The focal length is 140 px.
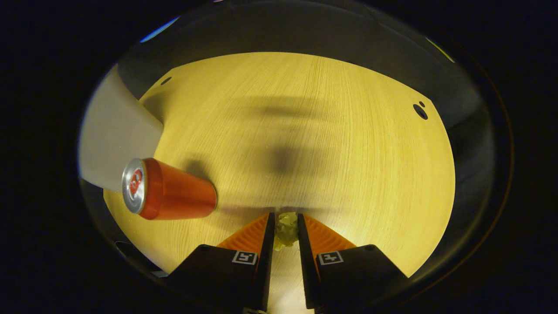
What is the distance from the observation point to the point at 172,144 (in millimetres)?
205

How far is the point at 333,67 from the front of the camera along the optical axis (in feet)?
0.84

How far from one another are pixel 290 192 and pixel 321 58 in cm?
39.5

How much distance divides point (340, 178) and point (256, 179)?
0.361ft

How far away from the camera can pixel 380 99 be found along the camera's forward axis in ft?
0.70

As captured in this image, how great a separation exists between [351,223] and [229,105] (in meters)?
0.28

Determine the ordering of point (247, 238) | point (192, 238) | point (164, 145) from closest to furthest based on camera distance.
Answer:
point (247, 238) < point (192, 238) < point (164, 145)

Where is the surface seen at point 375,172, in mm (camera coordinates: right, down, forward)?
(139, 20, 171)

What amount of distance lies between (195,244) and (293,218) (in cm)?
16.2

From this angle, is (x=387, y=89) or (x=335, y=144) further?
(x=387, y=89)

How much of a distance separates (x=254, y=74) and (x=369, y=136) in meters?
0.27

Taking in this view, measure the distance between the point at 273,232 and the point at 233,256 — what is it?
0.06m

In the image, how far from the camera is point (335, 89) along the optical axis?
0.22m

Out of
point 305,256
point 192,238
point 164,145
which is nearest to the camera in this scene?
point 305,256

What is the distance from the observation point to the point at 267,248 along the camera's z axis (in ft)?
0.26

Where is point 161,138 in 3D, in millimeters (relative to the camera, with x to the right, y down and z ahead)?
(-255, -55, 214)

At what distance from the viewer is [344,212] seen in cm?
15.7

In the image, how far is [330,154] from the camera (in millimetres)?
183

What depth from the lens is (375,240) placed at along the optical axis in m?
0.14

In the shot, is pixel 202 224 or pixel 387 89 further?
pixel 387 89

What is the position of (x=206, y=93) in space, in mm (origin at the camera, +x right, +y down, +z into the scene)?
(-158, -162, 237)

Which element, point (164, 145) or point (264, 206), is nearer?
point (264, 206)

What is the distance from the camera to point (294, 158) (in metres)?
0.18
